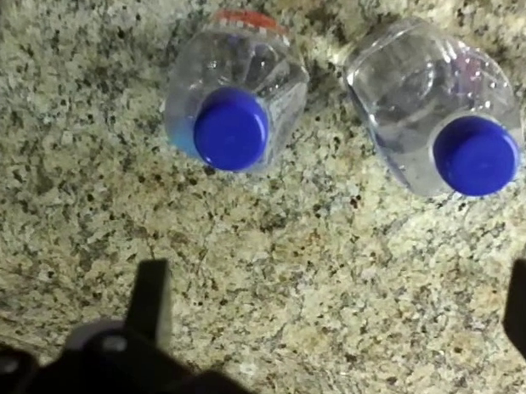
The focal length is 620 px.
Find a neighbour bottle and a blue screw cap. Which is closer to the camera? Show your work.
Neighbour bottle: at (432, 92), depth ≈ 27.4 cm
Blue screw cap: at (477, 151), depth ≈ 24.4 cm
Comparison: 24.4 < 27.4
Closer: blue screw cap
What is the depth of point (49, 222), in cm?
46.8
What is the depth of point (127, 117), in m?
0.432
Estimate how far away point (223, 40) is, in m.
0.285
